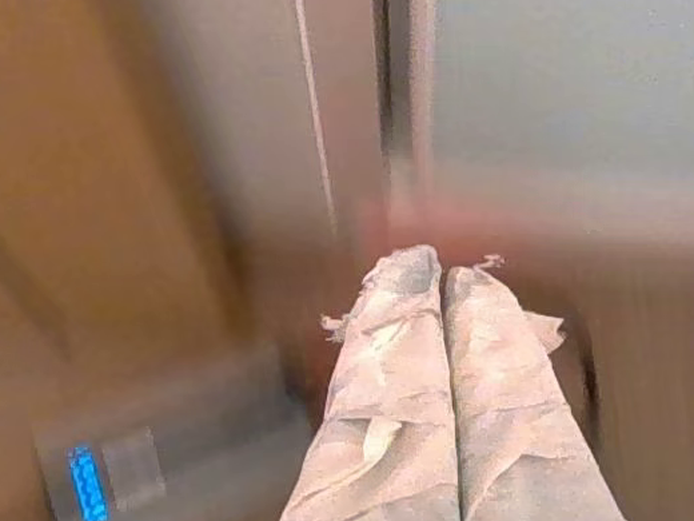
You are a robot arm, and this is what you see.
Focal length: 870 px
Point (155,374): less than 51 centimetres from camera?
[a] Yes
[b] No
b
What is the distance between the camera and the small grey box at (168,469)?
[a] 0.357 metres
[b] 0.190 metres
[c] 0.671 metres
c
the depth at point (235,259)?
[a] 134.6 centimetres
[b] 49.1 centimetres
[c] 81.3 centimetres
c
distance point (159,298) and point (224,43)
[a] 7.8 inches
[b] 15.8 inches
a
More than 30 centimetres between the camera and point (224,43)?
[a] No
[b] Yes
b
